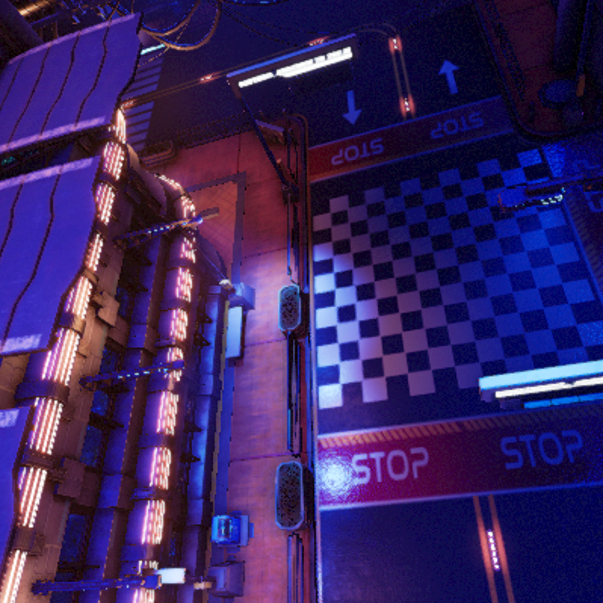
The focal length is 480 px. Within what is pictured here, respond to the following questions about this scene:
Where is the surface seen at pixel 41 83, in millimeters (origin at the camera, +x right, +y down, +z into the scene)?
(-6033, -5070, 11713)

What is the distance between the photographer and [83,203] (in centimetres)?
889

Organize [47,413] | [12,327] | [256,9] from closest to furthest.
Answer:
[12,327]
[47,413]
[256,9]

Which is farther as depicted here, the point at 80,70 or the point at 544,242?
the point at 544,242

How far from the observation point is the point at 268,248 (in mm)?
24257

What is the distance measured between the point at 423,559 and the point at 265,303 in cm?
1239

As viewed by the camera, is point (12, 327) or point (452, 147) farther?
point (452, 147)

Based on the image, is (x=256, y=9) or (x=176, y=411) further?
(x=256, y=9)

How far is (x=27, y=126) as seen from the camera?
35.7 feet

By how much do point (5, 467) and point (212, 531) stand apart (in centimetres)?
1200

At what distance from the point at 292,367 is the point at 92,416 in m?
7.63

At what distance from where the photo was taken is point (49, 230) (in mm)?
8800

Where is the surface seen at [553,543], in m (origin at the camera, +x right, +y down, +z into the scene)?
(7.82, 7.48, 14.43)

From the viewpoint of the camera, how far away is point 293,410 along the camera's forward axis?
19.4 meters

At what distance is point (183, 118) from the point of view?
3288cm

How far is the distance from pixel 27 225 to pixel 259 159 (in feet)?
66.3

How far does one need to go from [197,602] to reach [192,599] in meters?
0.32

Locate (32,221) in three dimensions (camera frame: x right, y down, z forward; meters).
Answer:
(-4.84, -1.44, 9.04)

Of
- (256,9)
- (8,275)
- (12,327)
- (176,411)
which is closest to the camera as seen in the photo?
(12,327)

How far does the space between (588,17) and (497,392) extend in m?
16.0

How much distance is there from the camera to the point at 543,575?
14130 millimetres

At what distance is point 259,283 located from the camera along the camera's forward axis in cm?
2334

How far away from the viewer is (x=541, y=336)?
1767 centimetres
